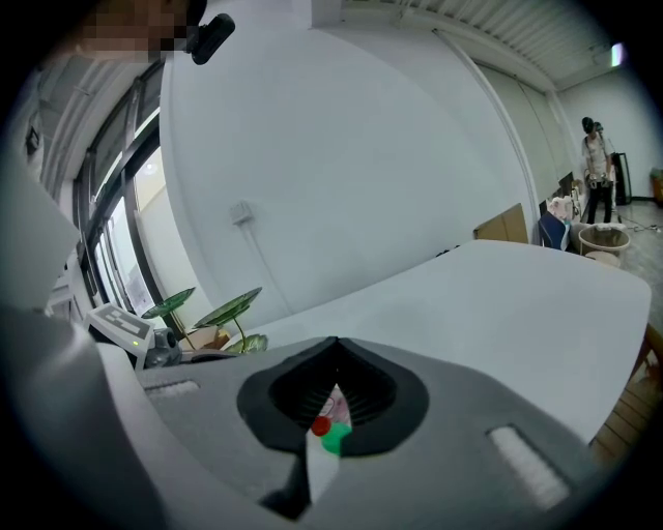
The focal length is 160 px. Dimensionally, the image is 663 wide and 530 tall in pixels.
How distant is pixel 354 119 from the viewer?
57.2 cm

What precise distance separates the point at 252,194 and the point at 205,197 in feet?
0.849

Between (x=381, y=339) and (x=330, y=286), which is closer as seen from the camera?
(x=381, y=339)

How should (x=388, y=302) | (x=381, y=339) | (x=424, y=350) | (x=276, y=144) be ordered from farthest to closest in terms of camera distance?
(x=276, y=144)
(x=388, y=302)
(x=381, y=339)
(x=424, y=350)

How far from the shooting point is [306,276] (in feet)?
2.247

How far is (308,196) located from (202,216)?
53.2cm

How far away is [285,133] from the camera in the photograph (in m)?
0.570

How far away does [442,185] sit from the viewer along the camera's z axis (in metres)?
0.640

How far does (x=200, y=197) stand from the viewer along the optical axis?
1.942ft

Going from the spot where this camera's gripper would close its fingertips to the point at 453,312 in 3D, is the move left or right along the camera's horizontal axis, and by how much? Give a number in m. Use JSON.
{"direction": "right", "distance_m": 0.244}

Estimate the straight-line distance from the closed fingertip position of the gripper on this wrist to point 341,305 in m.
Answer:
0.433

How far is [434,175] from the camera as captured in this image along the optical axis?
2.068 feet

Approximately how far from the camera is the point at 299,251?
665 millimetres

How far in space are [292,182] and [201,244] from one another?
538 millimetres

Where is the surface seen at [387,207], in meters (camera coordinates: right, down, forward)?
(0.230, -0.238, 0.649)

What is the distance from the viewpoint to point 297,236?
2.147 ft

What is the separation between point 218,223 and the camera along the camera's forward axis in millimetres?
622

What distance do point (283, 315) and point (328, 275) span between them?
0.971ft

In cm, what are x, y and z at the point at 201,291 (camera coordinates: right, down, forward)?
(-103.7, 23.0, 98.4)

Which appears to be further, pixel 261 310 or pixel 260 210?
pixel 261 310

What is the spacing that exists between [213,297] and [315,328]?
58.5 cm

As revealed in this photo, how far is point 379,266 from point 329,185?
1.360 feet

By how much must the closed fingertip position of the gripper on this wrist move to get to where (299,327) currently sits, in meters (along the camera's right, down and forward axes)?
(-0.112, 0.167, 0.386)

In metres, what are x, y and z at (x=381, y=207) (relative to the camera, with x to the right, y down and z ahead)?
(0.201, -0.237, 0.648)

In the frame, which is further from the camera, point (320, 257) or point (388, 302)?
point (320, 257)

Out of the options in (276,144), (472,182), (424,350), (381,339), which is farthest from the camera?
(472,182)

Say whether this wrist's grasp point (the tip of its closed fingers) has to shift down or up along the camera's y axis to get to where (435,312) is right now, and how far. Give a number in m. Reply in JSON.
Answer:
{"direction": "down", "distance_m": 0.054}
